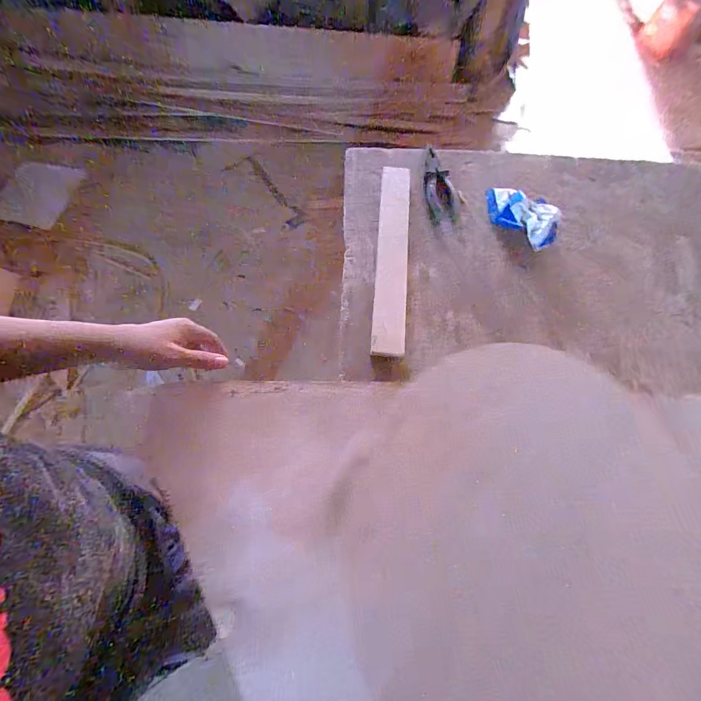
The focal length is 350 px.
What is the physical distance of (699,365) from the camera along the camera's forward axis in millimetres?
528

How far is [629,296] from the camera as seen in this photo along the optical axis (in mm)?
603

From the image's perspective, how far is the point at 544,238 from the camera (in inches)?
23.05

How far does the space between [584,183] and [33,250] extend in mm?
858

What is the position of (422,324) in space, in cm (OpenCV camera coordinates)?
(12.0, -4.1, 57.6)

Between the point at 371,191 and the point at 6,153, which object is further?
the point at 371,191

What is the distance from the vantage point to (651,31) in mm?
1628

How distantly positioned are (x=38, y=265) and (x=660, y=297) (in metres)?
0.89

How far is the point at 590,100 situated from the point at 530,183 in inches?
67.63

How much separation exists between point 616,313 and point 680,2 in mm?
1988

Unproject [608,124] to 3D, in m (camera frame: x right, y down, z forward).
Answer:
(1.332, -1.162, 1.809)

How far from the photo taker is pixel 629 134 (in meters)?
1.79

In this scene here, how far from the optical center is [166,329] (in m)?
0.46

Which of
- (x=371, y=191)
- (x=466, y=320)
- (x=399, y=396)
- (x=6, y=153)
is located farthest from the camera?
(x=371, y=191)

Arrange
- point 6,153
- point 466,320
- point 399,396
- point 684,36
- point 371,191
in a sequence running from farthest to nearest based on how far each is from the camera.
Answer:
1. point 684,36
2. point 371,191
3. point 466,320
4. point 399,396
5. point 6,153

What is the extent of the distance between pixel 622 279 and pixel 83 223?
802 millimetres

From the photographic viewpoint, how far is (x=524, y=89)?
5.833ft

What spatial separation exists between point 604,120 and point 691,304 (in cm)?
181.7

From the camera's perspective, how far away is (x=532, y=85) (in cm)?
176.6

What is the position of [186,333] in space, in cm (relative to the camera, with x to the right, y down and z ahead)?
(-21.5, -2.2, 47.4)

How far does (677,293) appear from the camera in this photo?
0.59 m

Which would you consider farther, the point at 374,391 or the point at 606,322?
the point at 606,322

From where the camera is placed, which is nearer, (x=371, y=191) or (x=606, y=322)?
(x=606, y=322)
